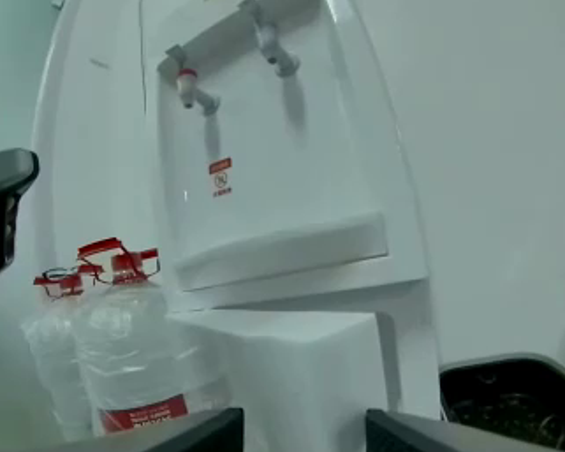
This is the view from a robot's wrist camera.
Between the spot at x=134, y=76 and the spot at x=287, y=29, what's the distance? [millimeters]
Roughly 915 mm.
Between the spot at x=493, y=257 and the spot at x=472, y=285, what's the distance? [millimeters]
Roughly 58 mm.
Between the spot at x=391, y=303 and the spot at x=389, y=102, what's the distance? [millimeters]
Roughly 174 mm.
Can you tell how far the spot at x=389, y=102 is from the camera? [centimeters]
Roughly 21.8 cm.
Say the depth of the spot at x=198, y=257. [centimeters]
Roughly 26.0 cm.
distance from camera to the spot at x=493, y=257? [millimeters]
Roughly 355 mm.
